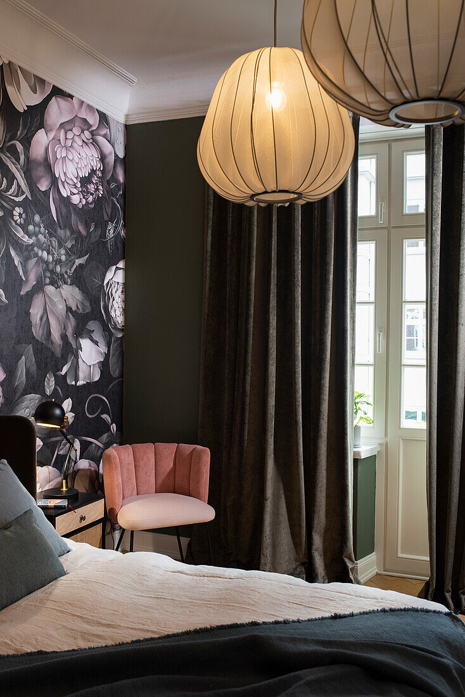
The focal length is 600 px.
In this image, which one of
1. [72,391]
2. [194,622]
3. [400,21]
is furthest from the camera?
[72,391]

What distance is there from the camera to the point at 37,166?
124 inches

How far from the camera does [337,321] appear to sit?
134 inches

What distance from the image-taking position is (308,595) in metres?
1.92

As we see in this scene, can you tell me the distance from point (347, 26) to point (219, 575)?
5.75ft

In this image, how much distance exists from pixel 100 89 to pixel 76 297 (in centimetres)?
130

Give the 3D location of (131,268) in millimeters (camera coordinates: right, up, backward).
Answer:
(-674, 531, -3986)

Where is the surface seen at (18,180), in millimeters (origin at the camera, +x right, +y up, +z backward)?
(-1090, 854, -3045)

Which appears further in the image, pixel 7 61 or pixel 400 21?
pixel 7 61

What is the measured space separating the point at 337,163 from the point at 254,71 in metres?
0.35

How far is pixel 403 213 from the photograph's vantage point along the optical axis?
356cm

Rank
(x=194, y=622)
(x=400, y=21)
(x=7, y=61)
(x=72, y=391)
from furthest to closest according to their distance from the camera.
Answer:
(x=72, y=391), (x=7, y=61), (x=194, y=622), (x=400, y=21)

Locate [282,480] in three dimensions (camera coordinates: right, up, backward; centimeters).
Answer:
(29, -76, -345)

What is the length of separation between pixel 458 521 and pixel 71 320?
2393 mm

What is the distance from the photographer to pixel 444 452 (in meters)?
3.15

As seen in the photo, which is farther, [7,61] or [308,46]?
[7,61]

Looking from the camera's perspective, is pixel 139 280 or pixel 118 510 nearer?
pixel 118 510

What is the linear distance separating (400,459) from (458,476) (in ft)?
1.79

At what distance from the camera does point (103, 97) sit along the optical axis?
3.70 meters

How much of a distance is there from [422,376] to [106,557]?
2.11 meters

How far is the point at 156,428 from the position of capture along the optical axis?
390 centimetres

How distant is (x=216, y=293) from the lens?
12.1 feet

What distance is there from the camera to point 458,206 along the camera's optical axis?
311 centimetres
